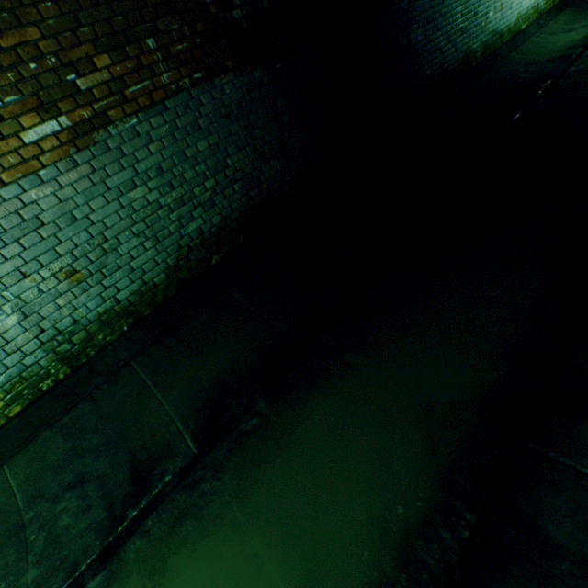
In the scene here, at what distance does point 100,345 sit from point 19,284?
87 centimetres

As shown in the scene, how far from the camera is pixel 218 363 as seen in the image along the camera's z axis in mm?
2904

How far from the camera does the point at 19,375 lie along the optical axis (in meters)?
2.68

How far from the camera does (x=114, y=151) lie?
278cm

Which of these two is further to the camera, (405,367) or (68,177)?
(68,177)

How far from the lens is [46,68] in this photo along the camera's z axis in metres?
2.37

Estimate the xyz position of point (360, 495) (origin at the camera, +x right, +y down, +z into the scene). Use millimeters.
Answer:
(378, 1144, 1668)

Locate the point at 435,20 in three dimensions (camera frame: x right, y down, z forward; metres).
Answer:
(2.54, -4.93, 5.30)

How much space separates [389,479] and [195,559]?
1270 mm

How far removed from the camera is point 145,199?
9.93 ft

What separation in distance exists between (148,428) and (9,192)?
89.7 inches

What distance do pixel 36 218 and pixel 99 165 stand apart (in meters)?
0.71

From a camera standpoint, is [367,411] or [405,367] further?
[405,367]

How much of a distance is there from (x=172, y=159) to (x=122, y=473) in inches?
116

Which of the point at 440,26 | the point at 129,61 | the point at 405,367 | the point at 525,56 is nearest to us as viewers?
the point at 405,367

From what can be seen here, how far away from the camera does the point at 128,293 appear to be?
122 inches

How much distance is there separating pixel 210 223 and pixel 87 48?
177 centimetres

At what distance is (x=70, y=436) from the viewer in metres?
2.67

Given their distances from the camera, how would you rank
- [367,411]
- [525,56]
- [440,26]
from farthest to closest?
[525,56] > [440,26] > [367,411]

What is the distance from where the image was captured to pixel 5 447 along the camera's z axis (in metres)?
2.63

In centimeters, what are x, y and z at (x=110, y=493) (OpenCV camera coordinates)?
(-141, 153, 226)

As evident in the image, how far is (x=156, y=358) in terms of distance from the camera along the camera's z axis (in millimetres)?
3057

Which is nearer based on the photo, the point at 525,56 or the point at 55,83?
the point at 55,83
